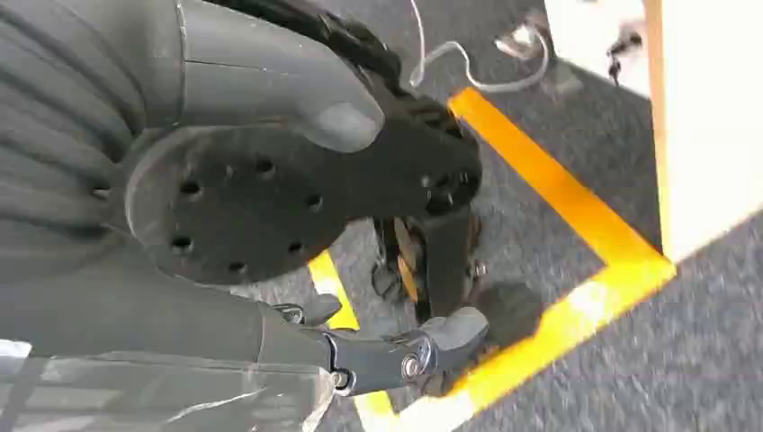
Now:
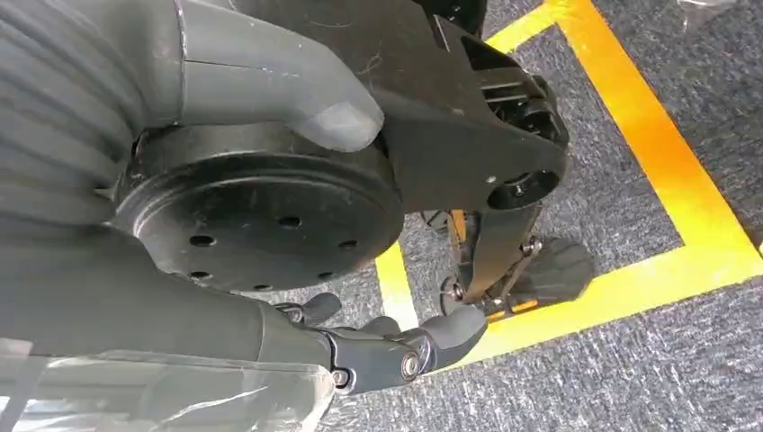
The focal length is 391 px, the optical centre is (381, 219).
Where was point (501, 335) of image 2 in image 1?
[473, 390]
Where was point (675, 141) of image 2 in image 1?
[574, 185]
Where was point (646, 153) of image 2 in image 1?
[556, 198]
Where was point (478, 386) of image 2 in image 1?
out of view
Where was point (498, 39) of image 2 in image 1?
hidden
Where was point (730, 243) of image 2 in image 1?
[641, 255]
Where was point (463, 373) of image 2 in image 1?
out of view
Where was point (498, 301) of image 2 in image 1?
hidden
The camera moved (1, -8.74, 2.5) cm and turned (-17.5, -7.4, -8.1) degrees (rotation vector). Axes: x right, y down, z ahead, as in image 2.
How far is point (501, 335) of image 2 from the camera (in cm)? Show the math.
In image 1: (473, 390)
Lens distortion: small
Without the rotation = (473, 390) rotated by (17.5, 7.4, 8.1) degrees = (502, 278)
Parallax in y = 278 - 335 = -57 px
Pixels from centre = 278 - 219 = 59 px
Depth = (focal length * move down - pixels from centre * move ahead) / parallax = (391 * (-8.74) - 59 * 2.5) / (-57) = (-3417.34 - 147.5) / (-57) = -3564.84 / (-57) = 62.5 cm
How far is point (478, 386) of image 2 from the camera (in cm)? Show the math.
In image 1: out of view, so can't triangulate
Depth: about 63.3 cm
